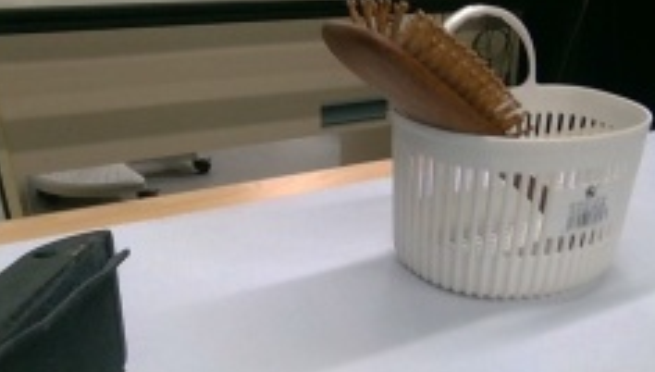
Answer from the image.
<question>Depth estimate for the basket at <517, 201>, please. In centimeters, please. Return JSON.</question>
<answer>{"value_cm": 32.5}</answer>
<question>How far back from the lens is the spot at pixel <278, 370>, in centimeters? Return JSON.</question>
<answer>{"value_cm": 29.6}</answer>
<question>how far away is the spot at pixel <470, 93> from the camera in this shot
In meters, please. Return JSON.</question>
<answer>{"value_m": 0.313}</answer>
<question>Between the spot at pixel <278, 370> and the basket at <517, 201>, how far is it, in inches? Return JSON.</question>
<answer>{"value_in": 6.1}</answer>
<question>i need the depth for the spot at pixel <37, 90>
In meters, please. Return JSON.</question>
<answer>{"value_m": 1.353}</answer>
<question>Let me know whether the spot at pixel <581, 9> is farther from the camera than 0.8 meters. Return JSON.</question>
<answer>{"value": true}</answer>
